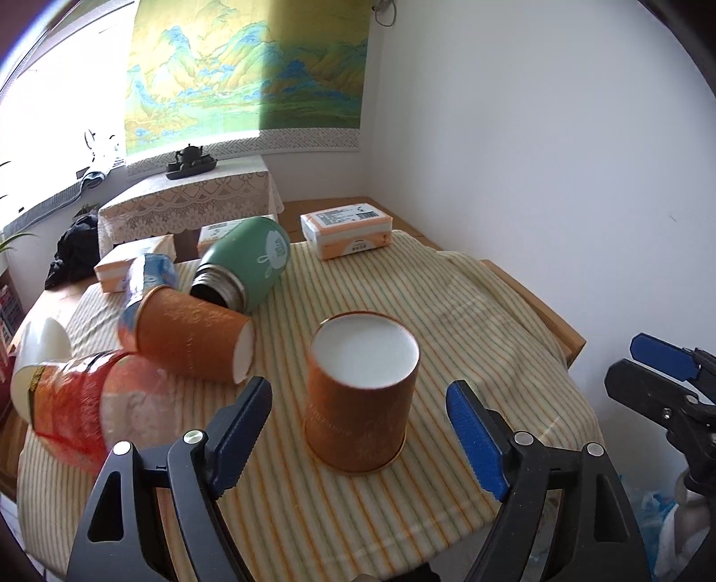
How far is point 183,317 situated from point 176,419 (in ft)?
0.26

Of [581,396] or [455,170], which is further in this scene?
[455,170]

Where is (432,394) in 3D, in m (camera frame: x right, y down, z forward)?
(0.058, 0.072, 0.208)

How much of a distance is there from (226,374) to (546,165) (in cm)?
92.4

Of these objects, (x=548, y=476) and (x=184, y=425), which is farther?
(x=184, y=425)

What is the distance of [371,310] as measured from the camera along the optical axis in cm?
29.1

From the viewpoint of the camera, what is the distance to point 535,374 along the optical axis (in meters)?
0.22

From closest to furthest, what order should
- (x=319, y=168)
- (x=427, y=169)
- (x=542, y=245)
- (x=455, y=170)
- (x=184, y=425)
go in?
(x=184, y=425)
(x=542, y=245)
(x=455, y=170)
(x=427, y=169)
(x=319, y=168)

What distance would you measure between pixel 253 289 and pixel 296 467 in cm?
15.6

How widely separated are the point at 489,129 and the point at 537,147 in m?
0.22

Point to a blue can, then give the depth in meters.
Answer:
(147,277), 0.200 meters

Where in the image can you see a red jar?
(84,403)

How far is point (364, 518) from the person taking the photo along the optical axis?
12.8 centimetres

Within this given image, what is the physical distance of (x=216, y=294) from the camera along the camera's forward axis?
208 millimetres

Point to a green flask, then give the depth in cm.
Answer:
[245, 264], 23.1 cm

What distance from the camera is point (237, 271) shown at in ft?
0.73

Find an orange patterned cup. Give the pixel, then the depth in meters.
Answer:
(360,403), 0.115 meters

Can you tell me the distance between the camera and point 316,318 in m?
0.27

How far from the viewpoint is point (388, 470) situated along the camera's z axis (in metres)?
0.15

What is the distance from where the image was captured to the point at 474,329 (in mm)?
272

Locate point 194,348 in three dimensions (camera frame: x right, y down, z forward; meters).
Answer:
(-0.115, 0.030, 0.164)

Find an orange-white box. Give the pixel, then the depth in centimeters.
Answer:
(346, 228), 35.7 centimeters

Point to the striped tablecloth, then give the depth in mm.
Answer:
[447,313], 290 mm
